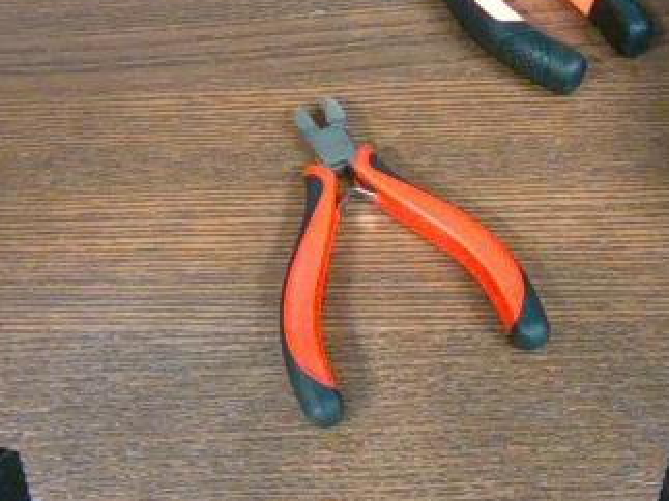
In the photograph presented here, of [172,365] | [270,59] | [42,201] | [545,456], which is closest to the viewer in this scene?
[545,456]

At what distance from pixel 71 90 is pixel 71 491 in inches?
5.83

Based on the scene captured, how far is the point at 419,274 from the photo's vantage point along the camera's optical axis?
207mm

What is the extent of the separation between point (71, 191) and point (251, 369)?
9.4 centimetres

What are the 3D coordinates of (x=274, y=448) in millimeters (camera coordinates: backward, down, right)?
(-187, 55, -17)

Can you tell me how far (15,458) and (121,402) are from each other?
10.6 cm

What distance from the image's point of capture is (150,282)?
0.214m

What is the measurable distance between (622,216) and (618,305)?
3.1 cm

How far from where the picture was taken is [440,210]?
20.2cm

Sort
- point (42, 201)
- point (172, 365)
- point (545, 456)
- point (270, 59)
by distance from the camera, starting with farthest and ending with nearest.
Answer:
1. point (270, 59)
2. point (42, 201)
3. point (172, 365)
4. point (545, 456)

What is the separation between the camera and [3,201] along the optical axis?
0.235 m

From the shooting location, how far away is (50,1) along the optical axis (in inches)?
11.10

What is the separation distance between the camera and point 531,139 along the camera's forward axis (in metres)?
0.227

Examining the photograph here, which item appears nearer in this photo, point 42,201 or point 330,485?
point 330,485

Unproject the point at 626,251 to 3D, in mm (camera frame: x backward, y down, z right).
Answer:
(-204, 0, 90)

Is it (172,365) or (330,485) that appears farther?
(172,365)

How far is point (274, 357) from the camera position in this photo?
199mm

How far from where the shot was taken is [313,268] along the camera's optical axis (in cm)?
19.8

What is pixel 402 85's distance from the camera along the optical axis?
0.243 metres

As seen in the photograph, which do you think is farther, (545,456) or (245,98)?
(245,98)

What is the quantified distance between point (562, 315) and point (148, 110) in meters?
0.161

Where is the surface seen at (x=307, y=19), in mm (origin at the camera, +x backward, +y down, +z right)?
(-263, -91, -10)

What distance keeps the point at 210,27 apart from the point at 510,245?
14.7cm
